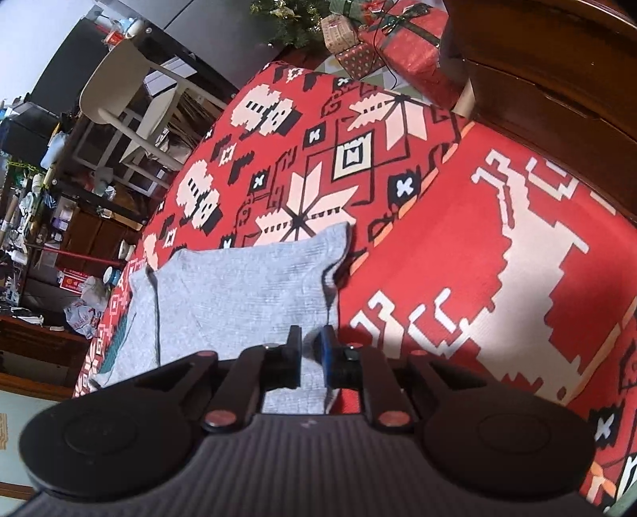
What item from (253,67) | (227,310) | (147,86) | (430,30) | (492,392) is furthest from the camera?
(253,67)

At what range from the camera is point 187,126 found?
4.666ft

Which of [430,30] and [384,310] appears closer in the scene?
[384,310]

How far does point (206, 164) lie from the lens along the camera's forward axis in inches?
13.72

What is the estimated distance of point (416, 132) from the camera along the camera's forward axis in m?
0.181

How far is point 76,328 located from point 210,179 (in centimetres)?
228.2

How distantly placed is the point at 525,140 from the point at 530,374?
0.631m

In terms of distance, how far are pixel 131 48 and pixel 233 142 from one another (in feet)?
3.024

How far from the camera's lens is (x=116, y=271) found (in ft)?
5.608

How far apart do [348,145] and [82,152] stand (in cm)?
196.2

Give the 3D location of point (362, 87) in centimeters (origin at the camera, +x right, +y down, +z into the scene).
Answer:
(4.8, -15.1, 22.3)

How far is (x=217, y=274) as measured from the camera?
0.253 meters

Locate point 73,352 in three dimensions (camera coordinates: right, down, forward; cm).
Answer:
(-208.9, 82.4, 193.0)

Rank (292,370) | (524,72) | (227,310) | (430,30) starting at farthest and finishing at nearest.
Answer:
(430,30), (524,72), (227,310), (292,370)

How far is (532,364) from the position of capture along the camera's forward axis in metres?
0.106

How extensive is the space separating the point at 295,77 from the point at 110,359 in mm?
489

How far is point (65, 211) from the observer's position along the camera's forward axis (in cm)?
139.5

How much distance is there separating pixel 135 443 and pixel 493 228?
0.173 m

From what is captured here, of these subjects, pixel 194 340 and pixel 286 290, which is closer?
pixel 286 290

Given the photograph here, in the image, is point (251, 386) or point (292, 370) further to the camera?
point (292, 370)

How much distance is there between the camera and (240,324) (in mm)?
218

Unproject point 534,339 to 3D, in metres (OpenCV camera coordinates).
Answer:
(0.111, 0.038, 0.109)

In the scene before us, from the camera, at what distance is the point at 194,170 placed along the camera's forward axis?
365mm
